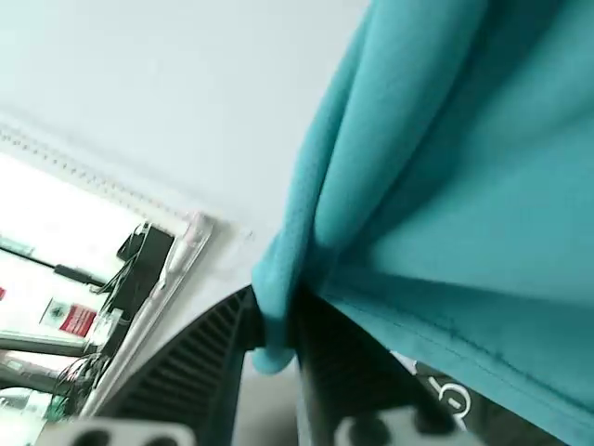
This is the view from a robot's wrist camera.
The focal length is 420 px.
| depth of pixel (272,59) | 22.8 inches |
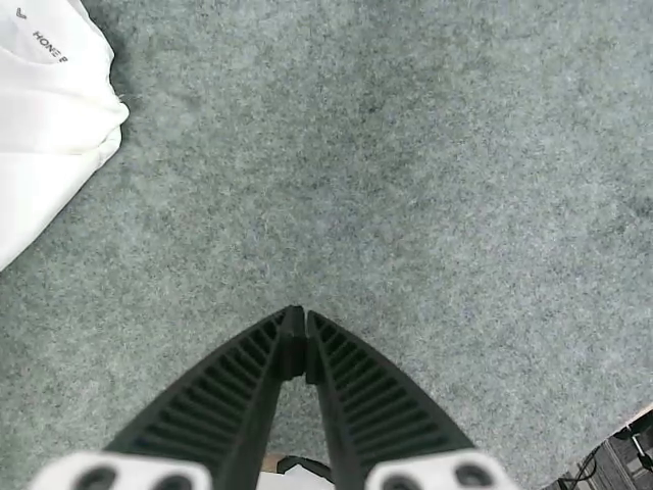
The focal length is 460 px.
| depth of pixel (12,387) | 10.0 inches |
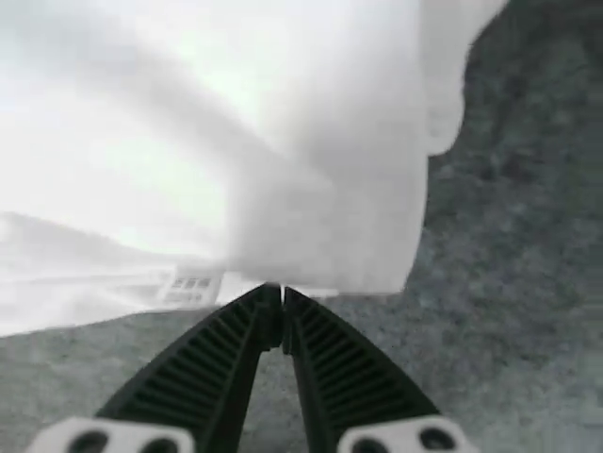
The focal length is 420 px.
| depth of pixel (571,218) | 5.0 inches |
